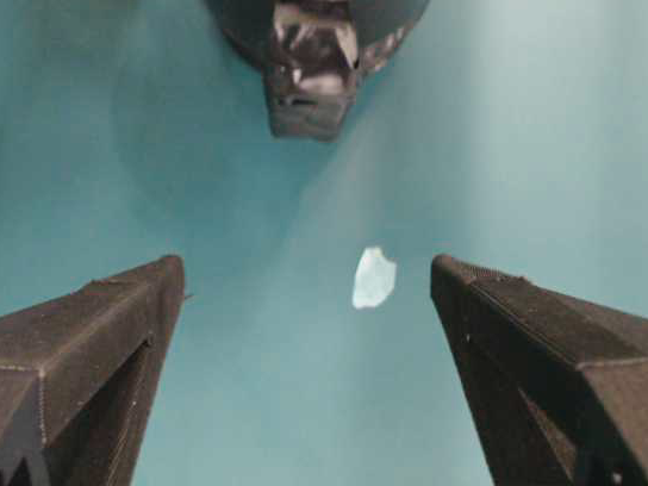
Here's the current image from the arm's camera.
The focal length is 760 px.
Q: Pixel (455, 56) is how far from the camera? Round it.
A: 24cm
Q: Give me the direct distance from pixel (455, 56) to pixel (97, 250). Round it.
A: 12cm
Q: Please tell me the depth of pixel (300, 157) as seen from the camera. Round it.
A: 23cm
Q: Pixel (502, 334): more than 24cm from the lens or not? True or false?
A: False
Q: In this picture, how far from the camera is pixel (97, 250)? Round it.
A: 22cm
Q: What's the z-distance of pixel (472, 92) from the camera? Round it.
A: 24cm
